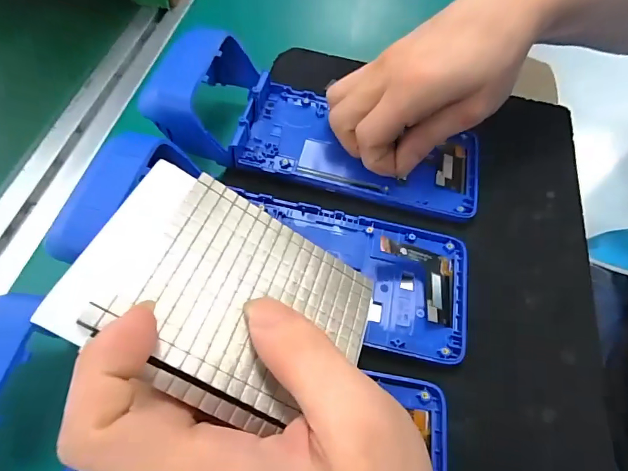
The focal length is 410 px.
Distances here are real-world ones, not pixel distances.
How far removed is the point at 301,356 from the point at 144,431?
0.05 meters

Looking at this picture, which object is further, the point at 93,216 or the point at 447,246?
the point at 447,246

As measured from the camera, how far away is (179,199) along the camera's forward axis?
17.1cm

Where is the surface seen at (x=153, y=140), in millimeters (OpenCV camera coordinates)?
(-90, -53, 231)

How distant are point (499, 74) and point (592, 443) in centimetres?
20.5

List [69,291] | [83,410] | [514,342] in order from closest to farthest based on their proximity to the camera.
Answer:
[83,410], [69,291], [514,342]

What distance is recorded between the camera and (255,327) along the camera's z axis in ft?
0.49

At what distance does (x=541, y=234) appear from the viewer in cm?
27.6

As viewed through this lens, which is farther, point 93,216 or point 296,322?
point 93,216

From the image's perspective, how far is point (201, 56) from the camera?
26.5 cm

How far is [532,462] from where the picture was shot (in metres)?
0.21

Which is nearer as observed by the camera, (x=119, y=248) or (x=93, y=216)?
(x=119, y=248)

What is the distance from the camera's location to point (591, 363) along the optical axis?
0.24 m

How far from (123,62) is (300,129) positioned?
17.4 centimetres

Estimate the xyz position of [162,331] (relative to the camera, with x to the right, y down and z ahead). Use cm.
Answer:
(-5.3, 3.4, 14.5)

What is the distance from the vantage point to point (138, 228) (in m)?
0.16

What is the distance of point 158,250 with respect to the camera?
0.16 m

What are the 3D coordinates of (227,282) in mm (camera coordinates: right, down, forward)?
(-35, 19, 167)

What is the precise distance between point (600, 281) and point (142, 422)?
0.39 meters

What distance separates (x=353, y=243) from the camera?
0.26m

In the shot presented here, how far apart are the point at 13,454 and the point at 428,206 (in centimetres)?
26.0

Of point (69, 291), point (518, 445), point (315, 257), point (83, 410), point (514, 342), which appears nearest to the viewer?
point (83, 410)

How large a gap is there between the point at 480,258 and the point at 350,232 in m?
0.09
